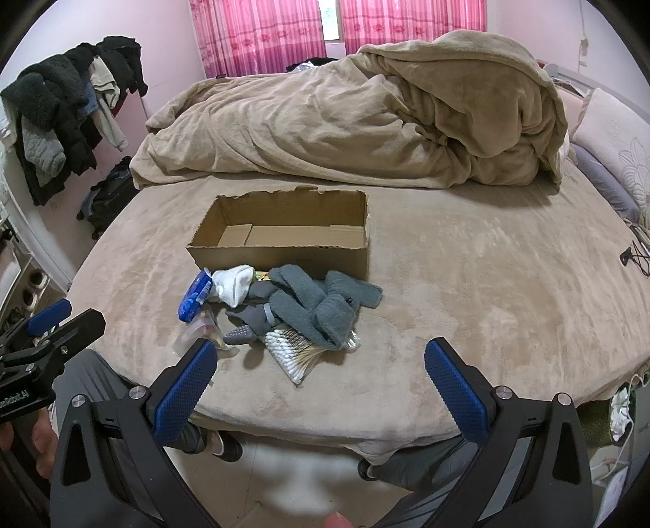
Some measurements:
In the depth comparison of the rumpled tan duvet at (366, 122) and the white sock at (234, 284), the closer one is the white sock.
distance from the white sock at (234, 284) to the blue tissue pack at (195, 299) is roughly 2.5 inches
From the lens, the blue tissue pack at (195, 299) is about 11.3 inches away.
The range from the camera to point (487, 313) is 11.2 inches.
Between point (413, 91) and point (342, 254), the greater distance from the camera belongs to point (413, 91).
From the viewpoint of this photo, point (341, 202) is 14.9 inches away.
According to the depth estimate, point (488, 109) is 12.0 inches from the camera.
